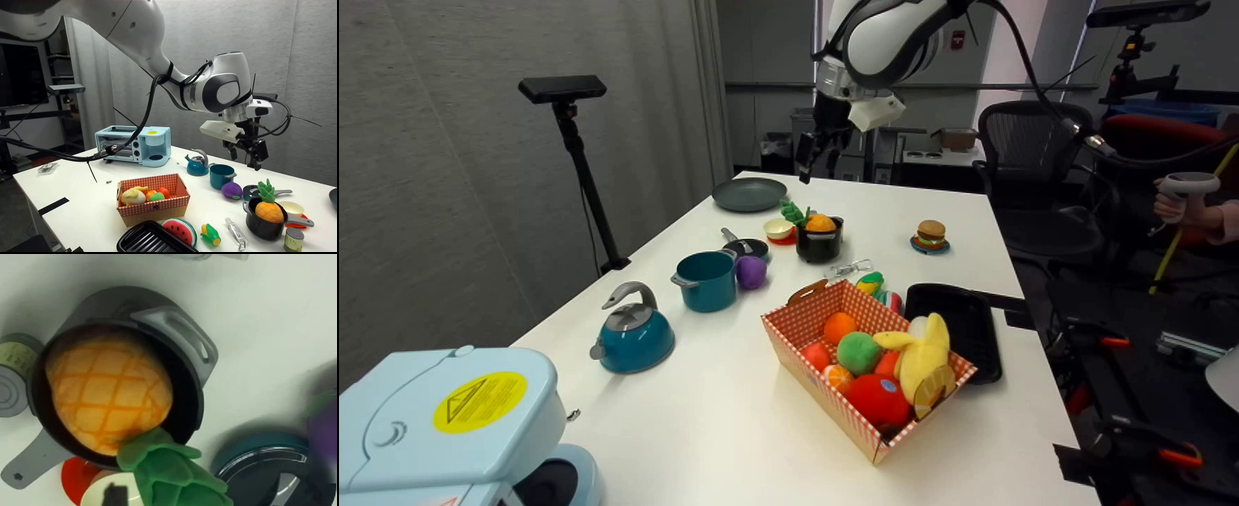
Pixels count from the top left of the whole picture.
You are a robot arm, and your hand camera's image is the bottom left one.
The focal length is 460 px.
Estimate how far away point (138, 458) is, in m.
0.29
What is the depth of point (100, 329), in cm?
29.8
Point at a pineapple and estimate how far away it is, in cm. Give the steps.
Pixel: (110, 394)
Edges: (63, 423), (153, 357)
Span in the image = √((153 - 63)² + (423 - 357)²) = 112 px
Real span ≈ 7.3 cm
Depth = focal length · real span / span in the image = 460 · 7.3 / 112 = 30.0 cm
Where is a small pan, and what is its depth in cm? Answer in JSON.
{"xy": [273, 492], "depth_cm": 40.2}
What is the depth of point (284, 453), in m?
0.39
